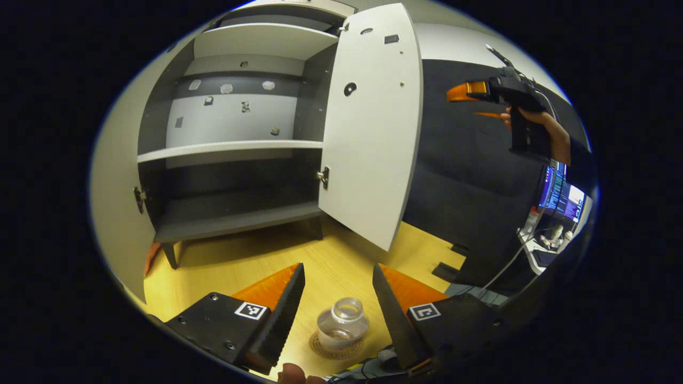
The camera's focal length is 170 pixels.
Q: Are the camera and the point at 462,130 separated by more than 2000 millimetres?
A: No.
Q: Length of the straight line joining the point at 469,164 and the point at 393,111?
A: Roughly 825 millimetres.
Q: Farther one, the point at 392,148 or the point at 293,79?
A: The point at 293,79.
Q: Please identify which of the point at 393,111 and the point at 462,297 is nearest the camera.
A: The point at 462,297.
Q: Which object has the greater depth, the point at 469,164 or the point at 229,292?
A: The point at 469,164.
Q: What's the straight distance from the point at 462,130 over to the point at 462,297?
A: Roughly 1115 millimetres.
